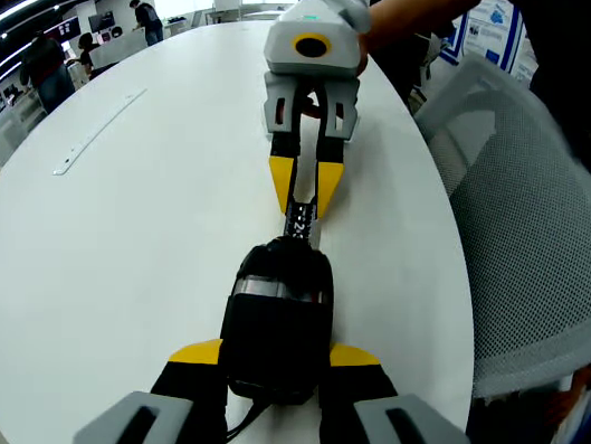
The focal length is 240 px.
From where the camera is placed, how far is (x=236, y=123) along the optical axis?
30.3 centimetres

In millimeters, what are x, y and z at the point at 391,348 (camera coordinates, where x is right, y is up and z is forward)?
(73, -92, 148)

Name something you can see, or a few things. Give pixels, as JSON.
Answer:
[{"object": "tape measure", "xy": [277, 321]}]

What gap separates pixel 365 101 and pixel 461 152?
0.191 metres

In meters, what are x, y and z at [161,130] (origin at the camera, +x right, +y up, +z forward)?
(-0.198, 0.141, 0.297)

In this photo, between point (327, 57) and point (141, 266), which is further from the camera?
point (141, 266)

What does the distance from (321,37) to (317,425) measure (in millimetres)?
264

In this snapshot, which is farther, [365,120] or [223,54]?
[223,54]

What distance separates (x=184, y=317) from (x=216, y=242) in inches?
2.68

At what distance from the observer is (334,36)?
5.02 inches

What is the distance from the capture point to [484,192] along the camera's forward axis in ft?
0.804

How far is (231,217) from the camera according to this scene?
20.8 cm

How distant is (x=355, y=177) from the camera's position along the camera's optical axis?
250mm

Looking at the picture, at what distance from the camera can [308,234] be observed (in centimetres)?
18.4

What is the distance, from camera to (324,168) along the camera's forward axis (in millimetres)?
185

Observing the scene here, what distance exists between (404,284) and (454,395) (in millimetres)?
111

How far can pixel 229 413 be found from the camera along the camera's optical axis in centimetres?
11.4

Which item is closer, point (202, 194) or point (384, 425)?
point (384, 425)
